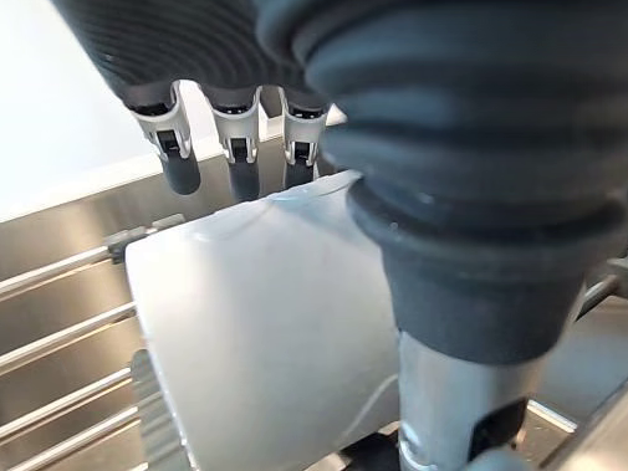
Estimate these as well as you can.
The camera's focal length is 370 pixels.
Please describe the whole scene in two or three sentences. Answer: A dark robotic hand with ribbed coverings and metallic, grey-tipped fingers is positioned around a smooth white object. Beneath it is a shiny metal surface, with several parallel metal rods visible on the left. The upper left of the background is bright white.
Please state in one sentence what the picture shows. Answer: The picture shows a close view of a robotic hand at a smooth white object above a shiny metal surface with metal rods.
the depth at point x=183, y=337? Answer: about 8.2 cm
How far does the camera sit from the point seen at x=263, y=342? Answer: about 8.4 cm
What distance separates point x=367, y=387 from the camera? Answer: about 8.6 cm
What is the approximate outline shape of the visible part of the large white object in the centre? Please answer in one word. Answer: Rectangular
